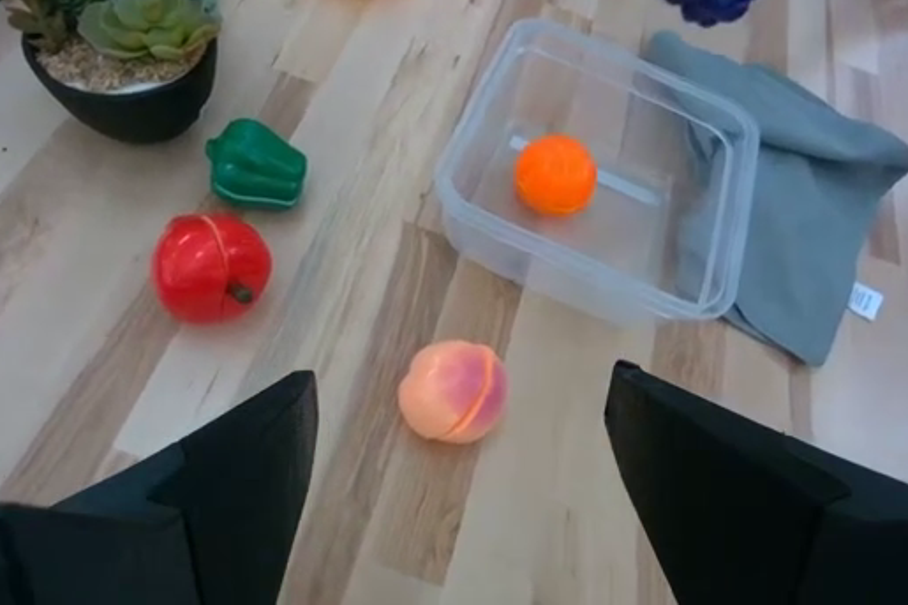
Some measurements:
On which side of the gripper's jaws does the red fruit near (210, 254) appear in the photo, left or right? Left.
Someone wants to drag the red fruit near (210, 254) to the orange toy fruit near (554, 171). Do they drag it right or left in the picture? Right.
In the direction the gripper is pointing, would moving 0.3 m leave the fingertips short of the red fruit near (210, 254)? No.
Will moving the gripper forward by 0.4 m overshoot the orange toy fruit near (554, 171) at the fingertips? Yes.
